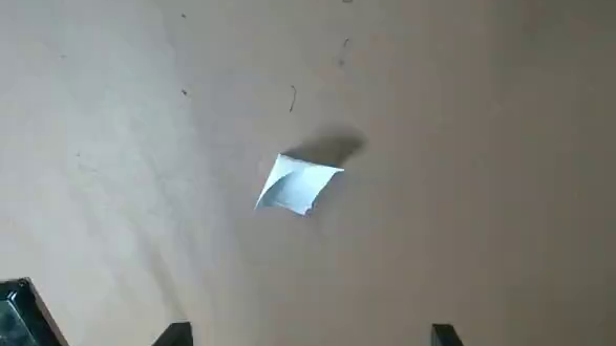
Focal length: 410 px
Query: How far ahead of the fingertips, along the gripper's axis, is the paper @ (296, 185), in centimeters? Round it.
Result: Approx. 19cm
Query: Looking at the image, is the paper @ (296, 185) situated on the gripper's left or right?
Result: Left
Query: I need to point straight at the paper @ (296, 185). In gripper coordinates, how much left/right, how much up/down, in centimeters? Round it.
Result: 3cm left; 3cm up
